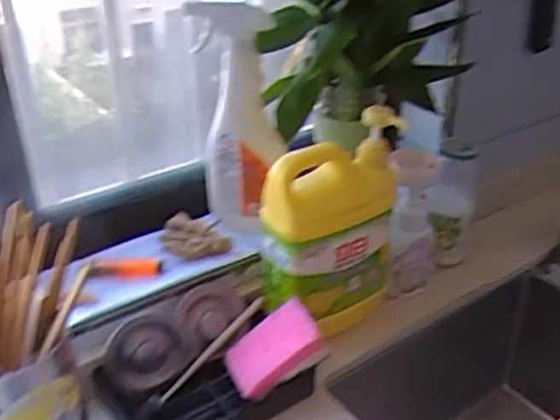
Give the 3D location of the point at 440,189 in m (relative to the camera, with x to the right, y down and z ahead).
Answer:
(0.195, -0.024, 0.791)

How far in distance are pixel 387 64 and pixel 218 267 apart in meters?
0.28

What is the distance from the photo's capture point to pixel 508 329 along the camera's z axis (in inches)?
34.00

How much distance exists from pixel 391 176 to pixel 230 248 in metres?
0.20

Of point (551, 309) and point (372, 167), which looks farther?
point (551, 309)

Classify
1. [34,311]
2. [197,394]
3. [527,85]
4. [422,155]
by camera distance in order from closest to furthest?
[34,311]
[197,394]
[422,155]
[527,85]

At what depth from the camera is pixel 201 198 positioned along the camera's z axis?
78.2cm

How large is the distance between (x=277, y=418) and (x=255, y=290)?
14.8cm

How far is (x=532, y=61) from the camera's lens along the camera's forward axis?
0.90 meters

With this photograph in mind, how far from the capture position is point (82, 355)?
24.86 inches

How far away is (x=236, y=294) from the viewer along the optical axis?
712 mm

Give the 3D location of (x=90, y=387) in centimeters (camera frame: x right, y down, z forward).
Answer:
(-18.1, 17.0, 63.4)

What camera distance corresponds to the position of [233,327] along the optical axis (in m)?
0.70

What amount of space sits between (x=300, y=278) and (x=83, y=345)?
219 millimetres

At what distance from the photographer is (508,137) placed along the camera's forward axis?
36.89 inches

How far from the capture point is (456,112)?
83.5cm

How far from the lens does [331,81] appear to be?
28.09 inches

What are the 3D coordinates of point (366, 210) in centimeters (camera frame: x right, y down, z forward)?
(8.9, 0.1, 67.3)

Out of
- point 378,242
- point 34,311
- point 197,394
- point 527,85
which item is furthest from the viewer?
point 527,85

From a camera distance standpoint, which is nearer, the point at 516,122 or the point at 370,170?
the point at 370,170

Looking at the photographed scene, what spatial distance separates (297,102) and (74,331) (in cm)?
33.5

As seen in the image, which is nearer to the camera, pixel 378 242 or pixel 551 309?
pixel 378 242

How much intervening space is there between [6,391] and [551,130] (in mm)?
846
